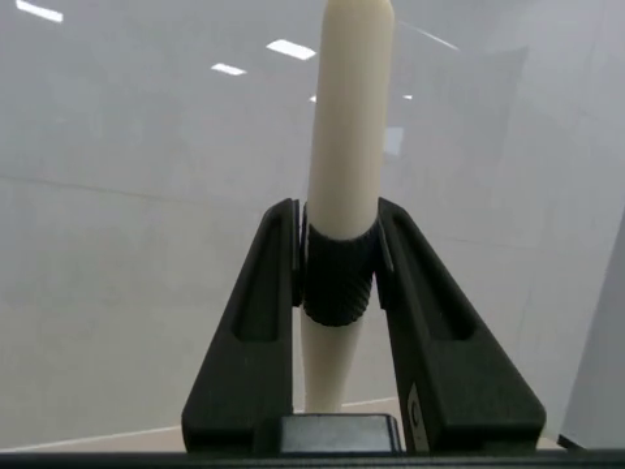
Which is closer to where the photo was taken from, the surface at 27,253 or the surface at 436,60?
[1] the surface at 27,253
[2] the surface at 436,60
1
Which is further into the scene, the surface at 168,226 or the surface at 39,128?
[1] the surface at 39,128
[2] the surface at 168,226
2
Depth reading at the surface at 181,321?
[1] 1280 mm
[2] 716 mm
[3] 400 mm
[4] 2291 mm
2
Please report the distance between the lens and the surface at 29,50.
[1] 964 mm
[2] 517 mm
2
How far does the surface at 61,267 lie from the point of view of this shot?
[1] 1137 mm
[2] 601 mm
2
